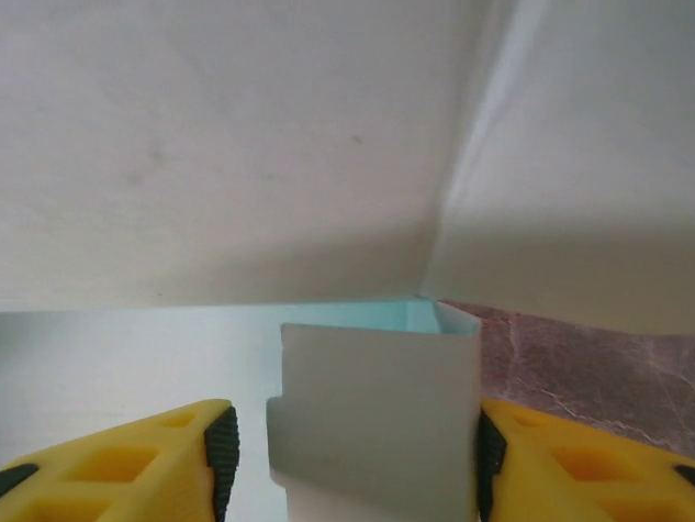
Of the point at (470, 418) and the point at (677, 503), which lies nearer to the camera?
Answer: The point at (677, 503)
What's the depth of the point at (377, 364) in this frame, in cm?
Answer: 8.8 cm
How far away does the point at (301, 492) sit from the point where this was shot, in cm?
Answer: 9.4 cm
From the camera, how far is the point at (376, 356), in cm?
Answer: 8.9 cm
